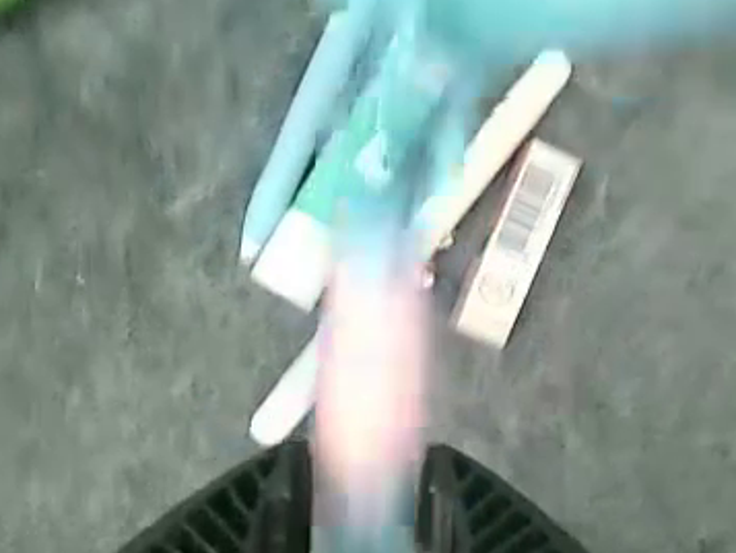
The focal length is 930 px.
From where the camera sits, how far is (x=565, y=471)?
27.3 centimetres

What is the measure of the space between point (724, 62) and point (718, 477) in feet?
0.412

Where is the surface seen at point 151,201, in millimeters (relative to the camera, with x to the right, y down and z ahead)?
(-60, -21, 263)

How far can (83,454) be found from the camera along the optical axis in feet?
0.854

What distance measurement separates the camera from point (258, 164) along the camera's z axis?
0.266 m

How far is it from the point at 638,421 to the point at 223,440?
0.404 ft

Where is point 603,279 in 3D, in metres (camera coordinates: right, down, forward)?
(0.070, 0.001, 0.276)

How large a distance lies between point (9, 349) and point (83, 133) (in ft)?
0.206

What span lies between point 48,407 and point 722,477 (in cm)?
19.9

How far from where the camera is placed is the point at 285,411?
10.46 inches

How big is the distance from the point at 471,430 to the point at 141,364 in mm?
96

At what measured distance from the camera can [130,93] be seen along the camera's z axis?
0.263 metres

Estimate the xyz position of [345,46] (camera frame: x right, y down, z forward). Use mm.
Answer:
(-6, -64, 264)

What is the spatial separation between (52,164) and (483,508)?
7.29 inches

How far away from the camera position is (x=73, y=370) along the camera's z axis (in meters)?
0.260

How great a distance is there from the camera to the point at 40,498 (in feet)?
0.850

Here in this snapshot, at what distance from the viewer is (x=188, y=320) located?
10.37 inches

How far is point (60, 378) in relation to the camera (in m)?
0.260
